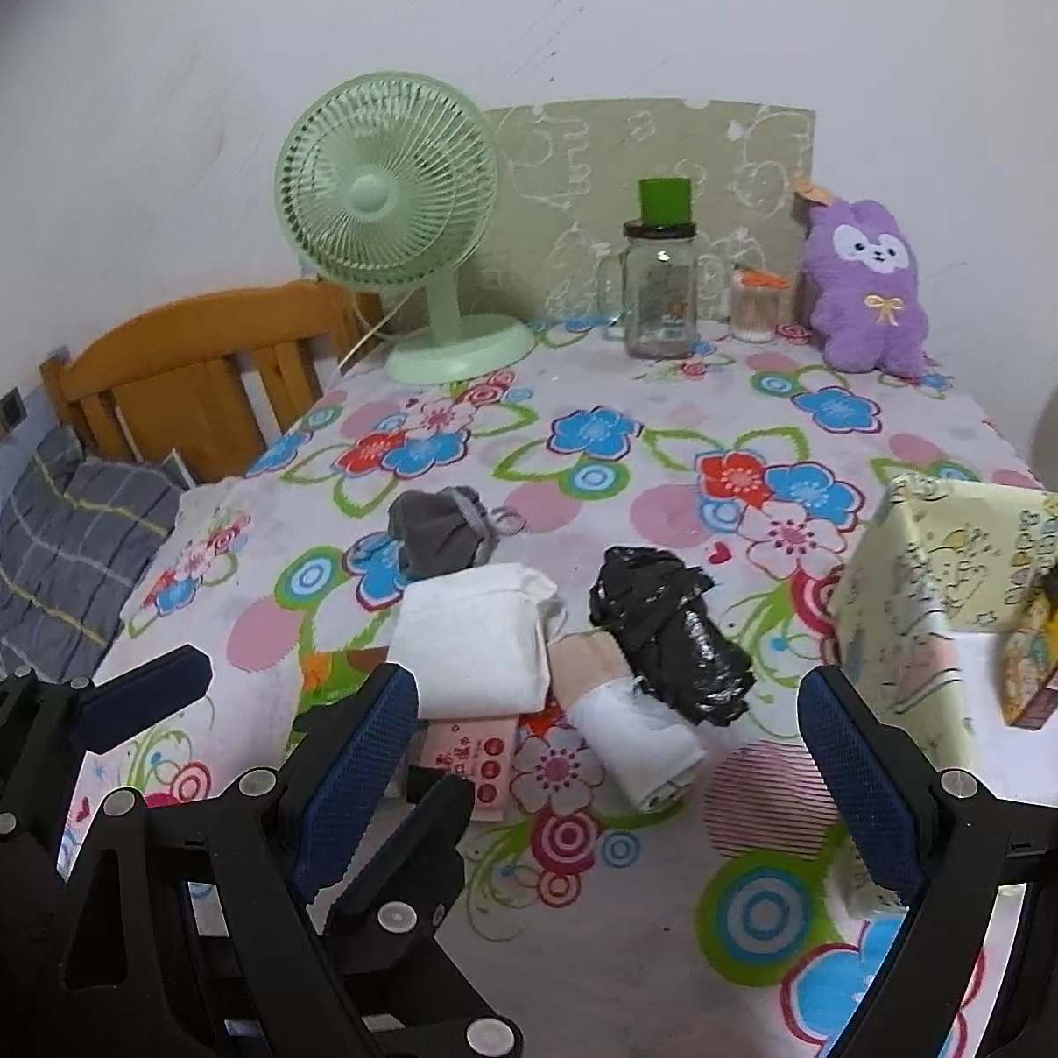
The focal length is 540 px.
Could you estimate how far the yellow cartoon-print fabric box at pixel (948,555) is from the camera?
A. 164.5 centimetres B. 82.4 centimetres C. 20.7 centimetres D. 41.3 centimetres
C
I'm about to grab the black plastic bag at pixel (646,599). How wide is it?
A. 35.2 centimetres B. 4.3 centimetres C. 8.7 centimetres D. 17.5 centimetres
B
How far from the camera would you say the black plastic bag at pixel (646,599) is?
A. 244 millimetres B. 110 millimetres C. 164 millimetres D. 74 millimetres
A
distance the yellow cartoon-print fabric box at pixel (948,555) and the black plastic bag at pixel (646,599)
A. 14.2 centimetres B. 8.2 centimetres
A
